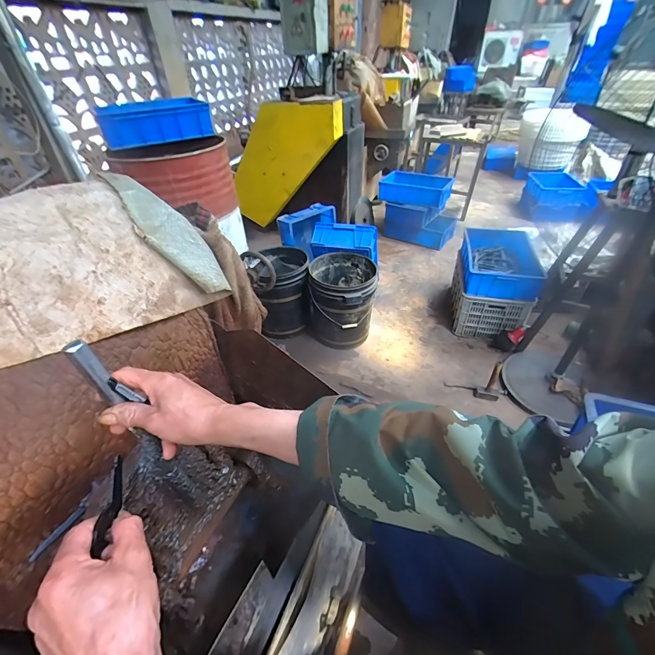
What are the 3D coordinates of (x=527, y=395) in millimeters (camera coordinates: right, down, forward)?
(953, 324, 1618)

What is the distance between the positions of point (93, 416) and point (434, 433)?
388mm

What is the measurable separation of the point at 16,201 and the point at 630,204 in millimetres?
1726

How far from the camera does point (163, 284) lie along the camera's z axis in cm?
49.7

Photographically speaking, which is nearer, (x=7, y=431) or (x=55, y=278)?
(x=7, y=431)

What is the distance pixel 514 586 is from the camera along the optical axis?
0.302m

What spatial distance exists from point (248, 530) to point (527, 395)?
152.1cm

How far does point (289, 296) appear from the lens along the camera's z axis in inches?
72.23

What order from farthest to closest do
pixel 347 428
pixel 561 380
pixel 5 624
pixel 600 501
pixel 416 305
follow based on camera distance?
pixel 416 305, pixel 561 380, pixel 5 624, pixel 347 428, pixel 600 501

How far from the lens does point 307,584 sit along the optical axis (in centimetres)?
45.8

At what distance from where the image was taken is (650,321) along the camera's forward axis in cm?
168.5

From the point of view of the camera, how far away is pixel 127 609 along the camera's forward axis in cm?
23.9

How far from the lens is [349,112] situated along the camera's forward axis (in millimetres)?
2497

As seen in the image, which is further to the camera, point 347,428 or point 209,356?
point 209,356

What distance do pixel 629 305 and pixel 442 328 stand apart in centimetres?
88.0

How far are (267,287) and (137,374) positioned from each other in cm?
59.2

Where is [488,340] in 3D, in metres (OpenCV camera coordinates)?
(0.929, 0.074, 1.967)

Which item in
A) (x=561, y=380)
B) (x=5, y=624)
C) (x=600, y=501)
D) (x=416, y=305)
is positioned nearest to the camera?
(x=600, y=501)

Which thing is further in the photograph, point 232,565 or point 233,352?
point 233,352

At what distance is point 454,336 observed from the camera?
1993 millimetres

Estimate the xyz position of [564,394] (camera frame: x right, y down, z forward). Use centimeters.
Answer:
(110.6, 31.5, 159.0)

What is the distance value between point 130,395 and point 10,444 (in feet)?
0.382

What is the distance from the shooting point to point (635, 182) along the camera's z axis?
1215 mm
